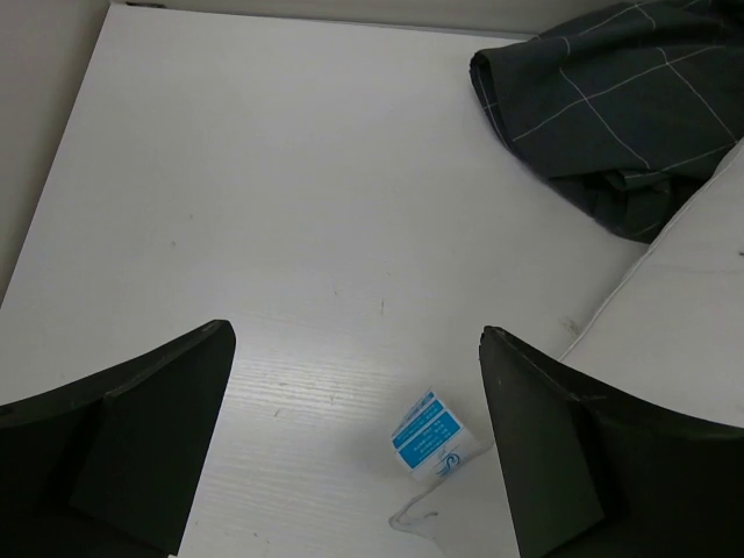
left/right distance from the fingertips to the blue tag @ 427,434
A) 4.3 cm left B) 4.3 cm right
B

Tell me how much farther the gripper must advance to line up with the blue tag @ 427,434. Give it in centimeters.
3.4 cm

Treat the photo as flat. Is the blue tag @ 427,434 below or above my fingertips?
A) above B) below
B

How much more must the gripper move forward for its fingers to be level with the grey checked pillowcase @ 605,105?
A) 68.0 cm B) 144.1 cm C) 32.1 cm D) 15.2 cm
C

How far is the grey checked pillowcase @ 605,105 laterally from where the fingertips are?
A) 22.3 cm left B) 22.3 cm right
B

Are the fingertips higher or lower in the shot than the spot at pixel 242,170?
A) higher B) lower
B

